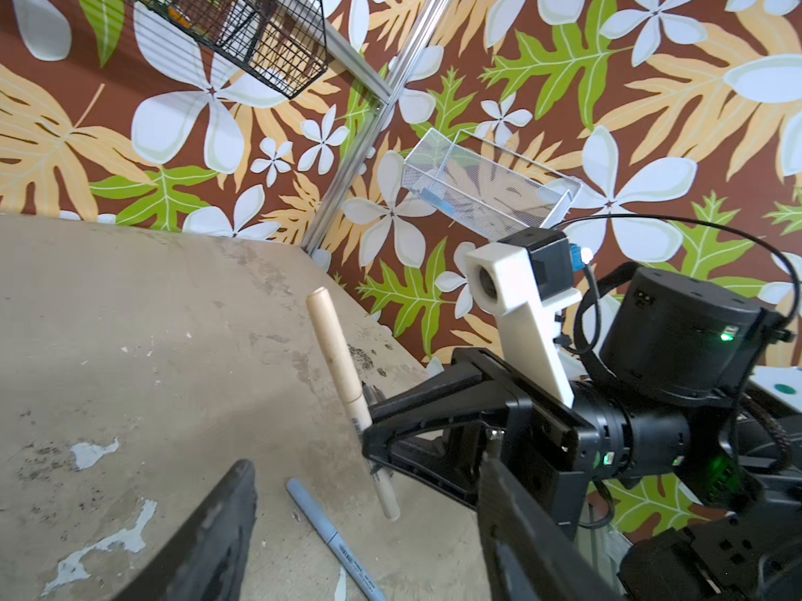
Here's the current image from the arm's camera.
Input: How should the jaws travel relative to themselves to get to the light blue pen near (329, 533)?
Output: 3.1 centimeters to the left, 23.6 centimeters down and 12.4 centimeters forward in the hand's frame.
